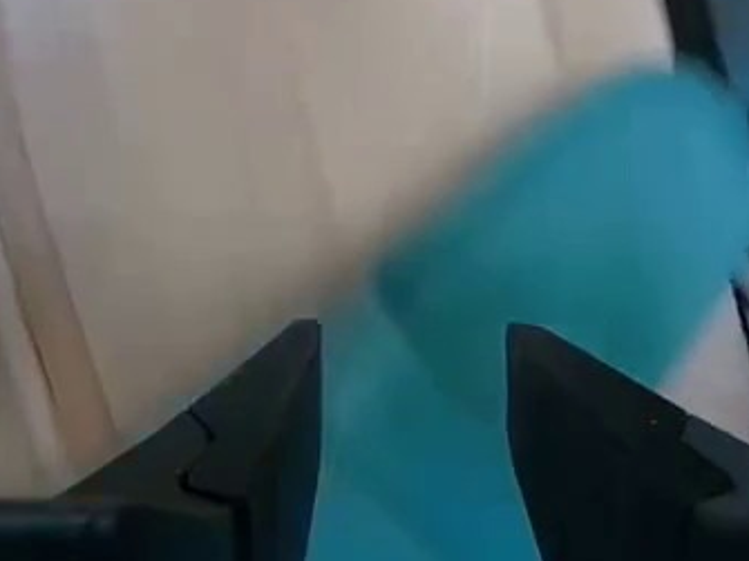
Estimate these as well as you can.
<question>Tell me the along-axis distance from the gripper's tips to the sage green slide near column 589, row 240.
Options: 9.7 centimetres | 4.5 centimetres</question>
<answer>9.7 centimetres</answer>
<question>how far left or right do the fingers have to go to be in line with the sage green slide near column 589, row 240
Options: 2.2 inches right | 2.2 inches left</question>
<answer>2.2 inches right</answer>
